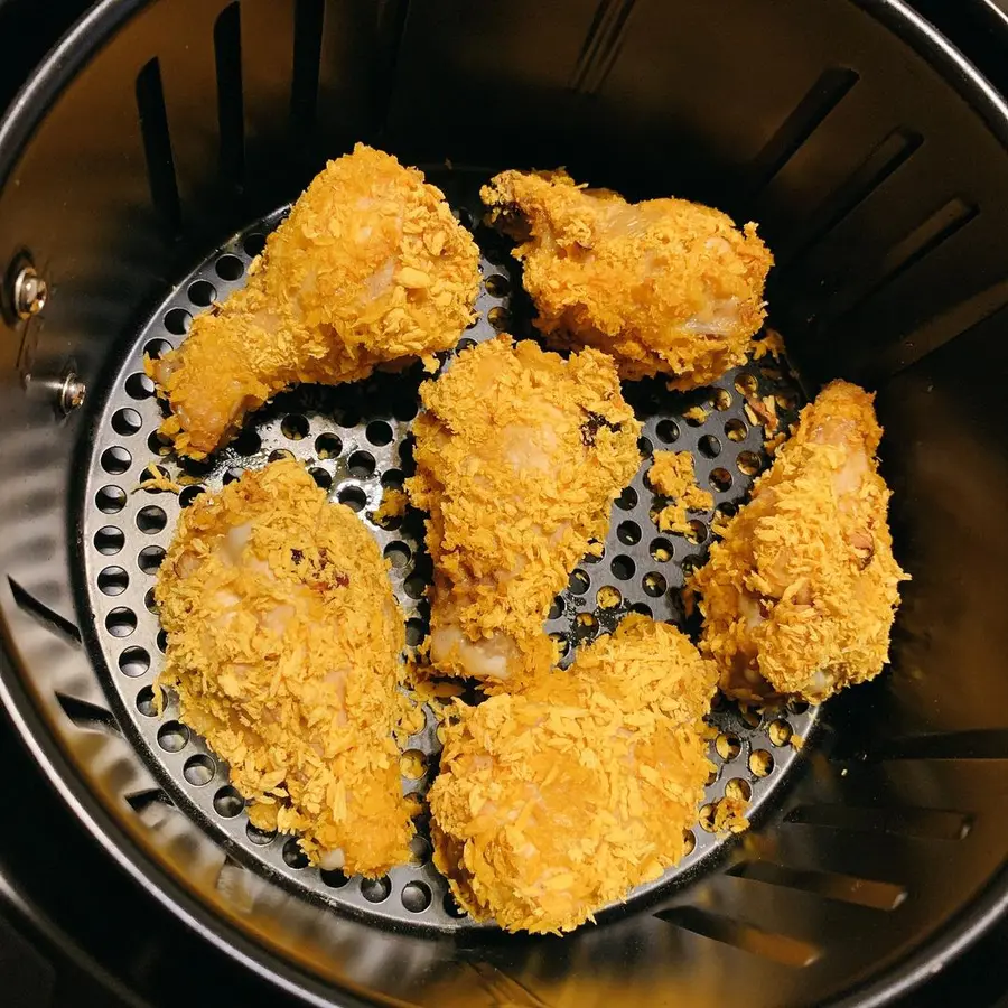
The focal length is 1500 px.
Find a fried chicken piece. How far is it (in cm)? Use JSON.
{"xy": [292, 661], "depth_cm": 35.7}
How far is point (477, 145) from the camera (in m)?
0.432
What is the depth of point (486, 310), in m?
0.434
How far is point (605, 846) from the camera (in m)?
0.358
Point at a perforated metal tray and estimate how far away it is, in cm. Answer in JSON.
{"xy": [357, 481], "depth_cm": 41.5}
